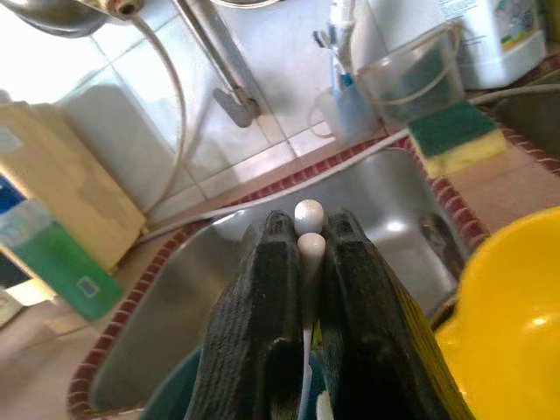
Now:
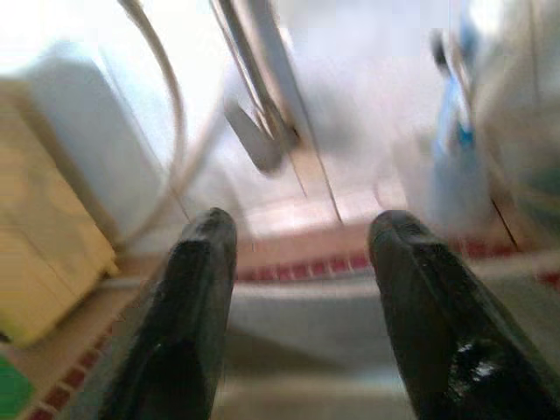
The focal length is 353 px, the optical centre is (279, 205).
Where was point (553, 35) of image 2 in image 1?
[383, 20]
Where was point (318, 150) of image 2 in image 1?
[272, 112]
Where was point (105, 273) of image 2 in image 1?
[142, 232]
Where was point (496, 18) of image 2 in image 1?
[341, 18]
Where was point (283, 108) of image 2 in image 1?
[245, 89]
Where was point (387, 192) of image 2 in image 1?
[318, 128]
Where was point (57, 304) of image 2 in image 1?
[120, 247]
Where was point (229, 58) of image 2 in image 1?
[207, 62]
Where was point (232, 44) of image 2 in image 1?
[207, 52]
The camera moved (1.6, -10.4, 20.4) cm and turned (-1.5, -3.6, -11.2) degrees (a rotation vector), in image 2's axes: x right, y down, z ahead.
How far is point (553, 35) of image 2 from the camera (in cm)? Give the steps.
In image 1: (383, 20)
Lens distortion: small
With the camera's turn undone = (383, 20) rotated by (1.5, 3.6, 11.2) degrees = (446, 30)
Disparity in x = 446 − 553 = -107 px
Pixels from centre = 446 − 279 = 167 px
Depth = (focal length × move right − pixels from centre × move ahead) / disparity = (353 × 1.6 − 167 × 20.4) / (-107) = (564.8 − 3406.8) / (-107) = -2842 / (-107) = 26.6 cm
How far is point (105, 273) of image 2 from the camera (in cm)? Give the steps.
In image 1: (142, 232)
Lens distortion: small
With the camera's turn undone = (142, 232) rotated by (1.5, 3.6, 11.2) degrees = (165, 198)
Disparity in y = 198 − 273 = -75 px
Pixels from centre = 198 − 205 = -7 px
Depth = (focal length × move down − pixels from centre × move ahead) / disparity = (353 × (-10.4) − (-7) × 20.4) / (-75) = (-3671.2 − (-142.8)) / (-75) = -3528.4 / (-75) = 47.0 cm
